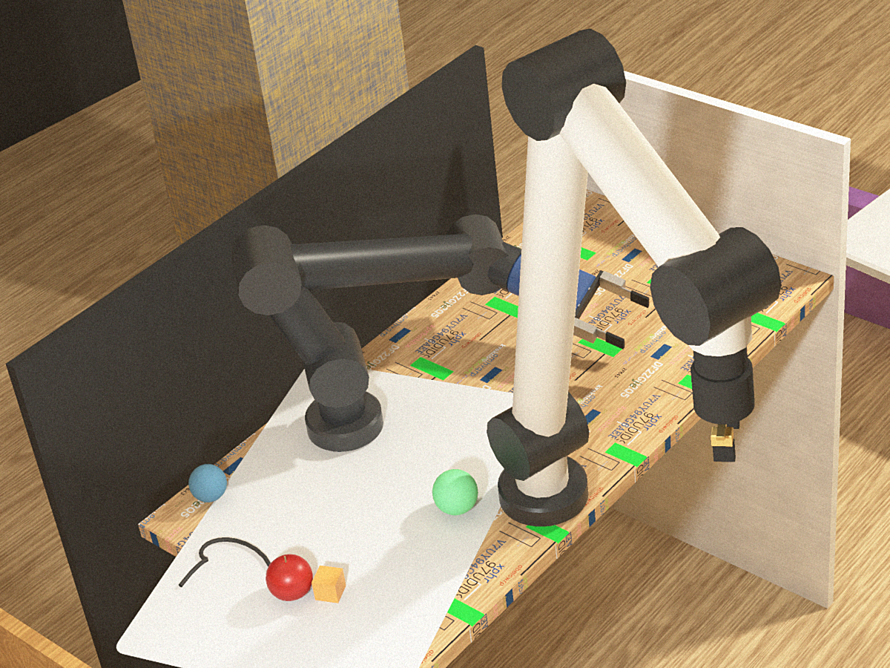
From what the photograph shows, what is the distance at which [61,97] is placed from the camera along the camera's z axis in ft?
17.262

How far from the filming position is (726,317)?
200.1cm

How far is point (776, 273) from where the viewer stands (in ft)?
6.648

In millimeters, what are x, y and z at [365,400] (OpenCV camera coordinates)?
(-123, 103, 2821)

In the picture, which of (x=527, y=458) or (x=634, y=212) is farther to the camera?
(x=527, y=458)

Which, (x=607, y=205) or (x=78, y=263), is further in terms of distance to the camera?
(x=78, y=263)

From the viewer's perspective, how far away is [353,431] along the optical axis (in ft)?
9.069

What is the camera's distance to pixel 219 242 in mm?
2929

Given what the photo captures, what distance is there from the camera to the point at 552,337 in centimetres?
238.7

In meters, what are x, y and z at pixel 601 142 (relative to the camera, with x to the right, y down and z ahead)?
(0.177, -0.217, 2.070)

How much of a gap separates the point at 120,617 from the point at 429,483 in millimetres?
669

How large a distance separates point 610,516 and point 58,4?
7.815 ft

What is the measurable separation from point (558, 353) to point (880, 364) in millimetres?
1817

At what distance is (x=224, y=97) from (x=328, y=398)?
1.415 m

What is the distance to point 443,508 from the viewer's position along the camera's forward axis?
2.616m

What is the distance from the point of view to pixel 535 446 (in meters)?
2.521

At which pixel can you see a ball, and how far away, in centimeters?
[455,492], 260.2 centimeters

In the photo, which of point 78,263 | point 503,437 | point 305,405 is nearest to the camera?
point 503,437
